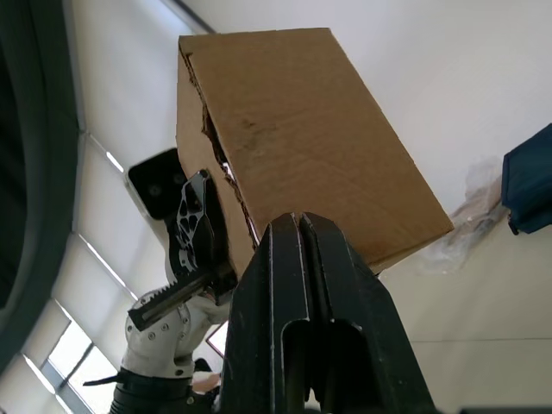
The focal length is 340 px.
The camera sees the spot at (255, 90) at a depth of 5 in.
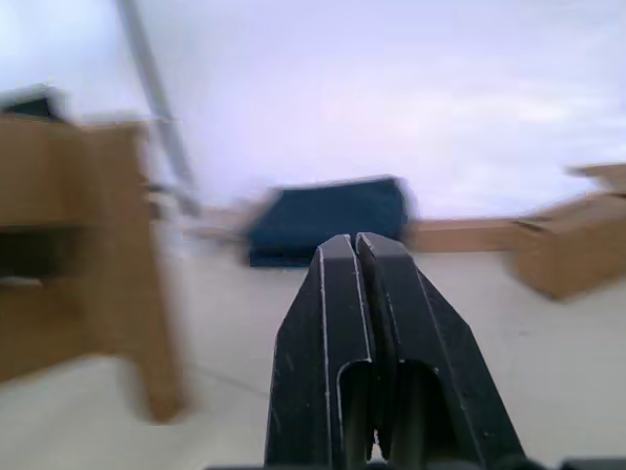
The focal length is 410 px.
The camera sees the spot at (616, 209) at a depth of 32 in.
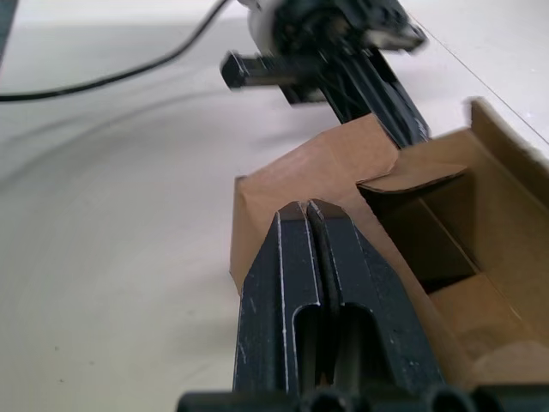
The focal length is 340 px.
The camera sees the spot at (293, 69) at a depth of 6 in.
